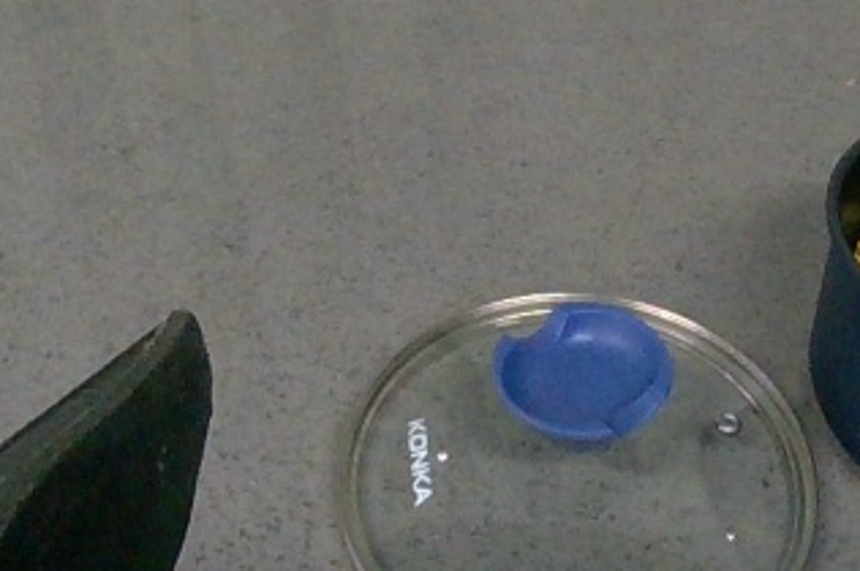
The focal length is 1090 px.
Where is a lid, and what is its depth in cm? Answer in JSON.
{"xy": [581, 479], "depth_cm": 38.5}
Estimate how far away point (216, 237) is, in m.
0.501
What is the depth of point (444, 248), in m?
0.497
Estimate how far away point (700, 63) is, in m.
0.653
